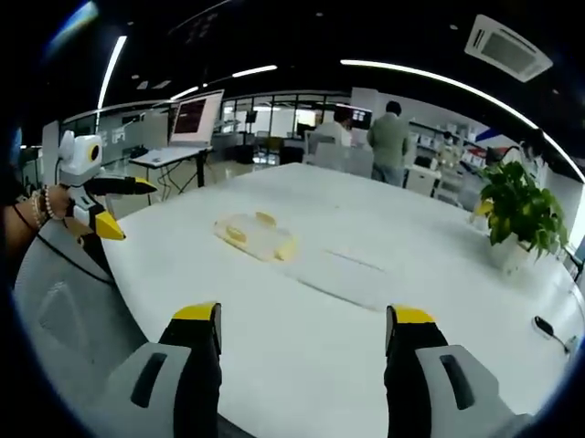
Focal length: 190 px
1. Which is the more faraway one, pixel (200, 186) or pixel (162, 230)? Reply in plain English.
Pixel (200, 186), by depth.
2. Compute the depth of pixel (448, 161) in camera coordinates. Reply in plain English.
Looks like 3.34 meters.
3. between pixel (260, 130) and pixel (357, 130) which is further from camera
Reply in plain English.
I think pixel (260, 130).
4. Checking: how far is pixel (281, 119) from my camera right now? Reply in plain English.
Roughly 4.99 meters.
